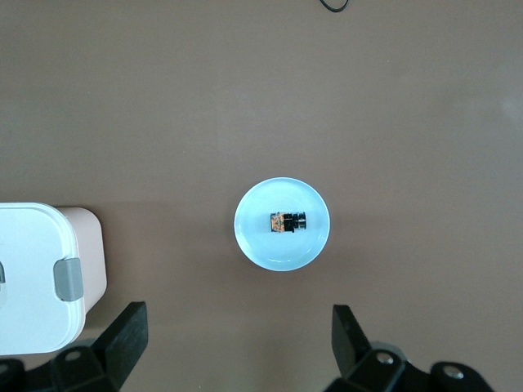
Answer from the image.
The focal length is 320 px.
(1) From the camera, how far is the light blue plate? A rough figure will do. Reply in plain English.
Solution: The distance from the camera to the light blue plate is 0.63 m.
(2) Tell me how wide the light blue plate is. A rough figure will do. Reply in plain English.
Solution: The span of the light blue plate from edge to edge is 0.18 m.
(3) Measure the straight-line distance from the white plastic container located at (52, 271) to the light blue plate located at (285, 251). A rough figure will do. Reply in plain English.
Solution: The distance of the white plastic container located at (52, 271) from the light blue plate located at (285, 251) is about 0.40 m.
